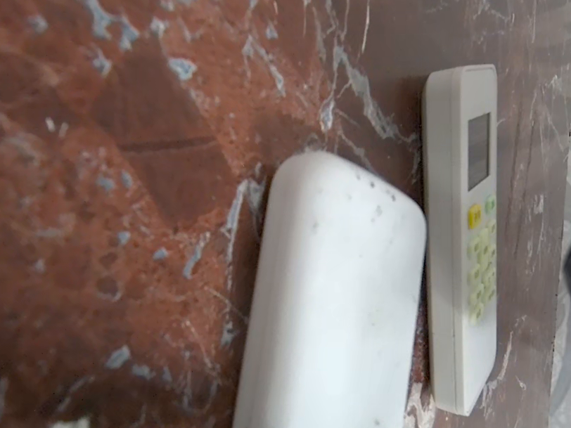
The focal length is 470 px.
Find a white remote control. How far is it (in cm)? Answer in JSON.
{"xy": [459, 90], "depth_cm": 16.3}
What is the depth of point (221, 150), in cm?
9.6
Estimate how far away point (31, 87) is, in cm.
6.6
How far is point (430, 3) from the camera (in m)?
0.183
